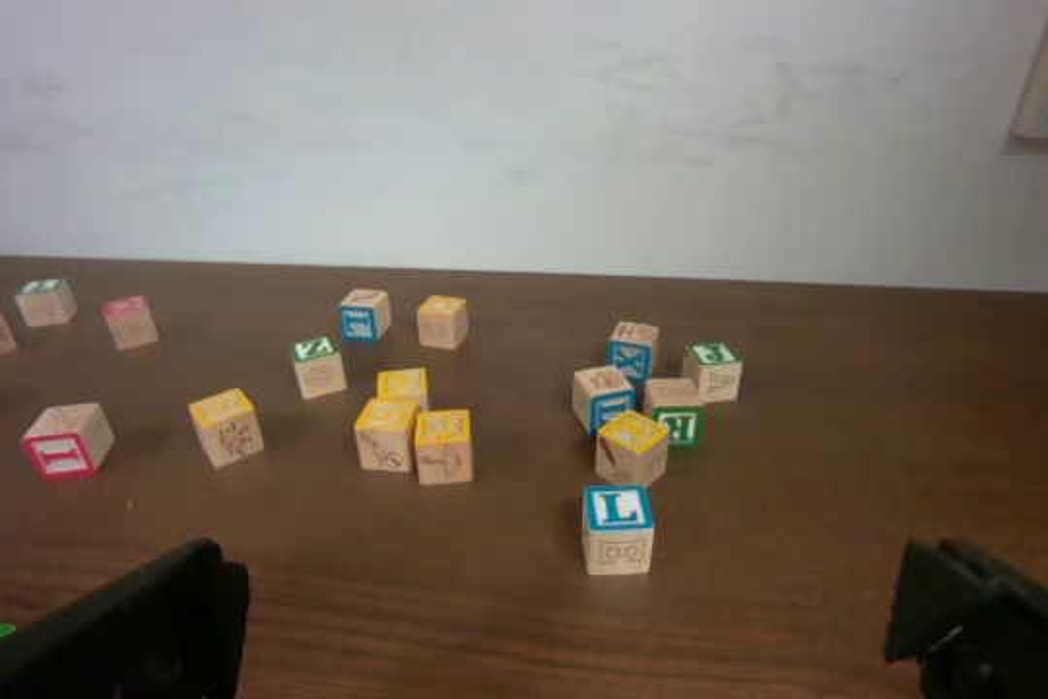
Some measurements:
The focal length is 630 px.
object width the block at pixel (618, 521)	3.3 cm
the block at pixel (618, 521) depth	29.5 cm
